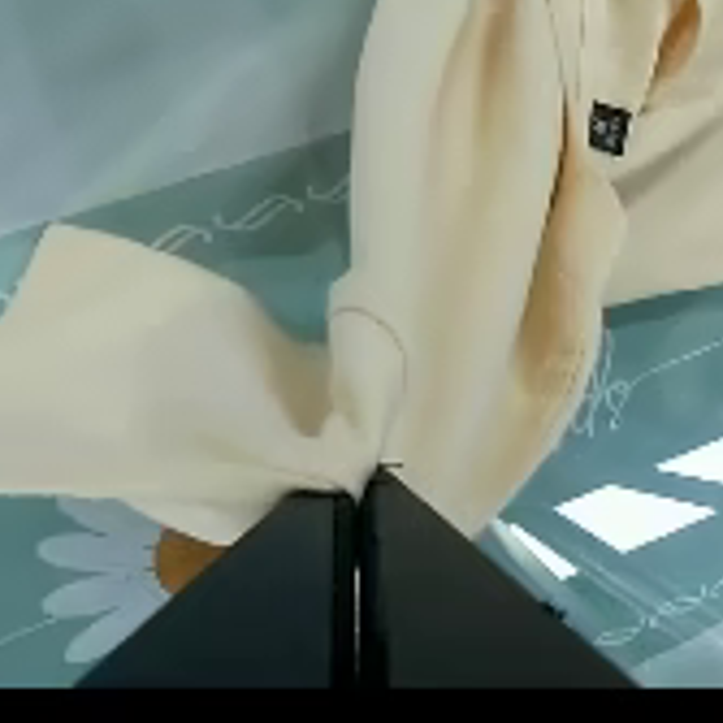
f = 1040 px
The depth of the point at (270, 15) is 34.9cm.
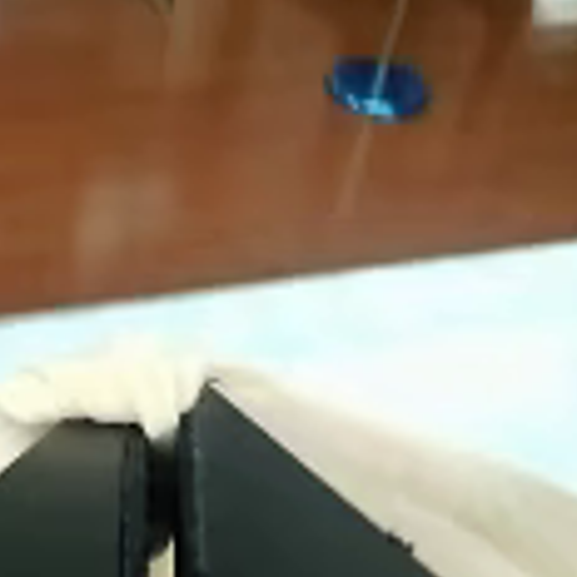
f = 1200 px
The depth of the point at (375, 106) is 245.9cm.
